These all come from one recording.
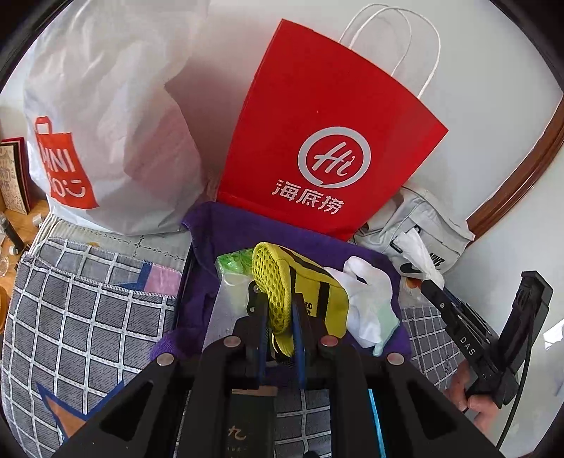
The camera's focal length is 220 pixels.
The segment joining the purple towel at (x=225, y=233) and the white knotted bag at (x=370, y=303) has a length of 209 mm.
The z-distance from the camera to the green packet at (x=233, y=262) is 246 mm.
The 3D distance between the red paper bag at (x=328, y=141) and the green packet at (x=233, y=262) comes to 172 mm.
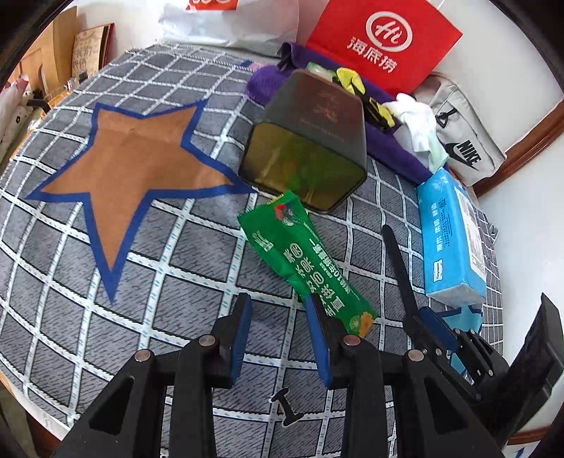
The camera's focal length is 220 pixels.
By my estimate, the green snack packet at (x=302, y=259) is 147 mm from the camera.
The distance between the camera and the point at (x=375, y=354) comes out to 67 mm.
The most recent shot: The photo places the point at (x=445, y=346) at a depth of 144 mm.
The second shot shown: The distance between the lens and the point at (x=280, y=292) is 137 mm.
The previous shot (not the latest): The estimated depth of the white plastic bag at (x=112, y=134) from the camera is 102 mm.
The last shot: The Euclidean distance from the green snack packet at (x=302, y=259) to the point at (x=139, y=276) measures 107 mm.
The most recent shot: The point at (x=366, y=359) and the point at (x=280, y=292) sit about 79 mm from each other.
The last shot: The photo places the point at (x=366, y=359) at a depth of 65 mm.
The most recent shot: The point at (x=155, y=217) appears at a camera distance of 124 mm.
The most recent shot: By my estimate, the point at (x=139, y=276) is 109 mm from the camera.
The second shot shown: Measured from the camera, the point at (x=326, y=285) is 147 mm away.
